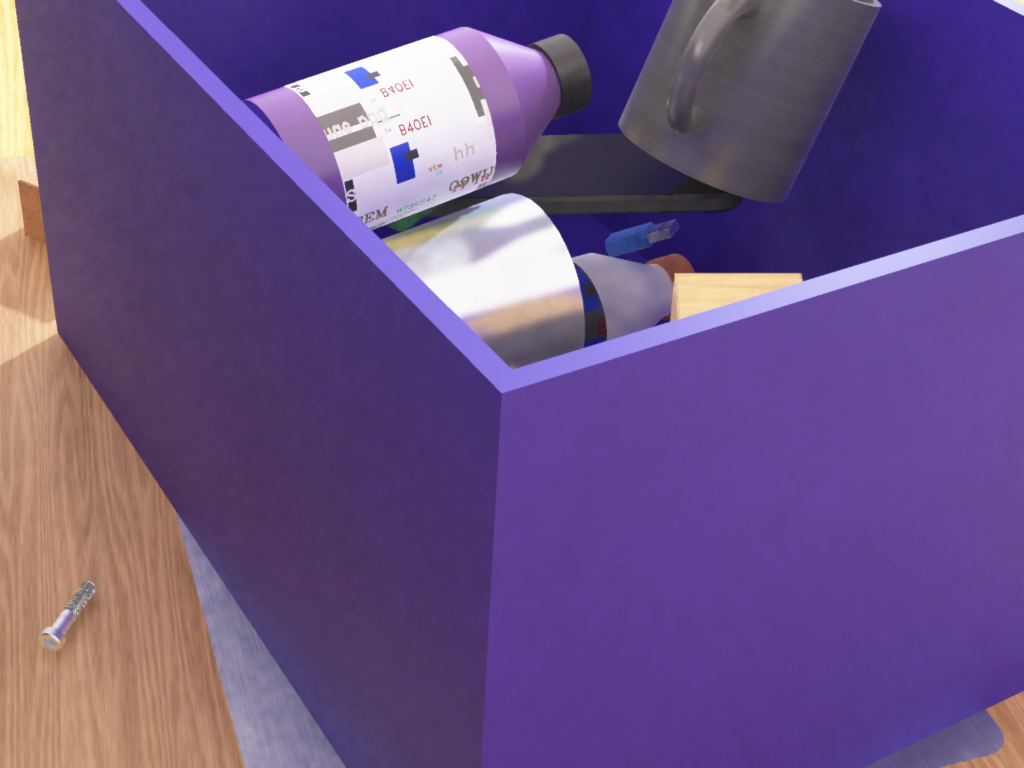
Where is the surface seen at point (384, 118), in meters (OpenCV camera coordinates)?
(-0.044, -0.093, 0.584)

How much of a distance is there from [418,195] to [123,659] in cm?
20.7

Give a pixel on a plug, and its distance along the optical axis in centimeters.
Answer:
(639, 237), 77.7 centimeters

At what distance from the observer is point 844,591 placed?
535mm

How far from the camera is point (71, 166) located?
0.700 metres

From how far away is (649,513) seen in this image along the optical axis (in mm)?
460

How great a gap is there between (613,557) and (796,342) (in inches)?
3.04

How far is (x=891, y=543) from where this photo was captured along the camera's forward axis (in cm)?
53.4

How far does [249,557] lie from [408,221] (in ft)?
0.474

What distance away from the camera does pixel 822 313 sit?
0.454 m

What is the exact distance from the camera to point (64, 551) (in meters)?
0.679

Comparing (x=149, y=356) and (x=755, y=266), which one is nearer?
(x=149, y=356)

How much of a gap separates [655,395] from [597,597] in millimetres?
67

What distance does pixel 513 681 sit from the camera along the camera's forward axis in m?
0.468

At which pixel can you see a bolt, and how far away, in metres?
(66, 618), 0.637 metres

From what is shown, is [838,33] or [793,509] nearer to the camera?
[793,509]

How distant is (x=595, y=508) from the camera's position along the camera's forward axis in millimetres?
447

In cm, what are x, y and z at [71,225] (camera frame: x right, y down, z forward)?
(-19.1, -6.9, 72.7)
